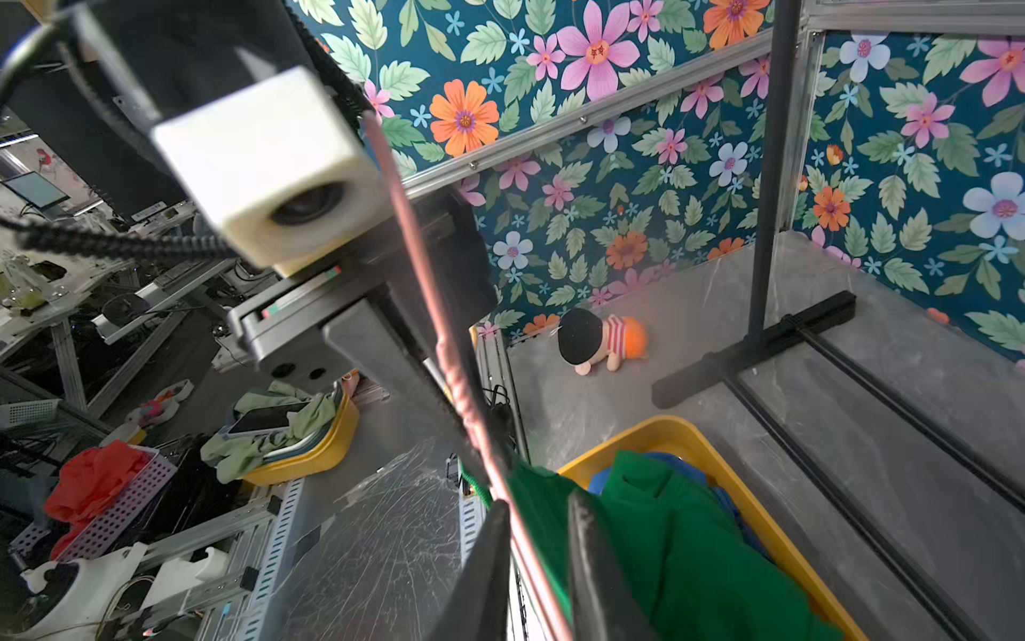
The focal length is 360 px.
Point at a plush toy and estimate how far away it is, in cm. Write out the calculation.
Location: (592, 339)
Opposite edges: (559, 344), (645, 333)
Apparent size = √((645 − 559)² + (344 − 333)²) = 87 px
Physical size ≈ 16.7 cm
Distance from the camera = focal length × physical size / apparent size = 360 × 16.7 / 87 = 69.1 cm
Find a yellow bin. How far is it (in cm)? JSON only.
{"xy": [329, 452], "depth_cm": 73.2}
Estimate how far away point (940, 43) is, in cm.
48.6
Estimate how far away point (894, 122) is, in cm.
57.5
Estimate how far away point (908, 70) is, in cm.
53.2
